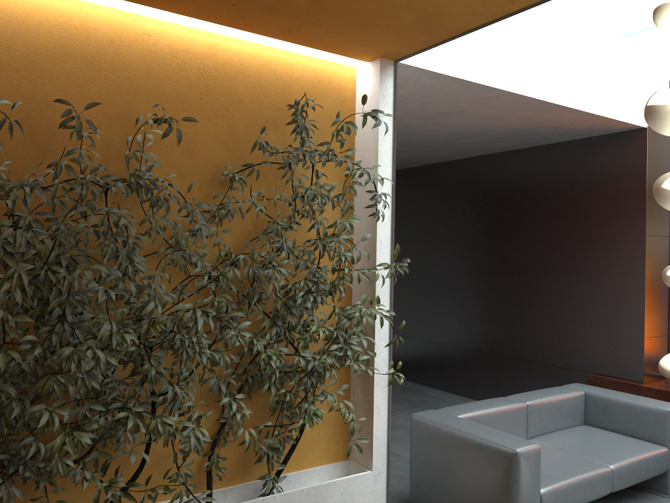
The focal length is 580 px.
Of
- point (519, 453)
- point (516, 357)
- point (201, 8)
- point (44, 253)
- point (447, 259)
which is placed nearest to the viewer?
point (44, 253)

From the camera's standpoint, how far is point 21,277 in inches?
97.0

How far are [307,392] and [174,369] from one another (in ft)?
2.44

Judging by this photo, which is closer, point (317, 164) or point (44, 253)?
point (44, 253)

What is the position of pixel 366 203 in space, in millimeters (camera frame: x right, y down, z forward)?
(204, -310, 3738)

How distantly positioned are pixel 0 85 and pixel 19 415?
152 cm

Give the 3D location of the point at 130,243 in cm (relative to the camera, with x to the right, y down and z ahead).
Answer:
(-101, -4, 286)

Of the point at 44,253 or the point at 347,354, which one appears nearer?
the point at 44,253

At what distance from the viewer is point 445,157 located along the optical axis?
24.0 ft

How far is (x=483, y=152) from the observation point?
22.7 ft

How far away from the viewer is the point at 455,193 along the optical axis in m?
7.45

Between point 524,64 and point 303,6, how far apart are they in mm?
2221

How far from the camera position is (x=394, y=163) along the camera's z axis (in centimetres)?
371

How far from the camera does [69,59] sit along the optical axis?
2868mm

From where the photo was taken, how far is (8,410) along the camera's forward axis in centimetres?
254

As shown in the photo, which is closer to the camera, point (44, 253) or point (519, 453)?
point (44, 253)

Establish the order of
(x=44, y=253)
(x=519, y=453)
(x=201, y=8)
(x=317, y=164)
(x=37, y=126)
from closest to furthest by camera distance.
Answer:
(x=44, y=253)
(x=37, y=126)
(x=201, y=8)
(x=519, y=453)
(x=317, y=164)

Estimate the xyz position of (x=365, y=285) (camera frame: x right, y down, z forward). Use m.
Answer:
(0.20, 0.22, 3.73)

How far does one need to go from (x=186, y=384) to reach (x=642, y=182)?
462 centimetres

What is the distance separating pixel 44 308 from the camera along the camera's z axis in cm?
256

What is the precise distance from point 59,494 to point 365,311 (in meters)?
1.82

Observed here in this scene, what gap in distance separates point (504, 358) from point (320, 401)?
399cm

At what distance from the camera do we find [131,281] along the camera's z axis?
9.15 ft
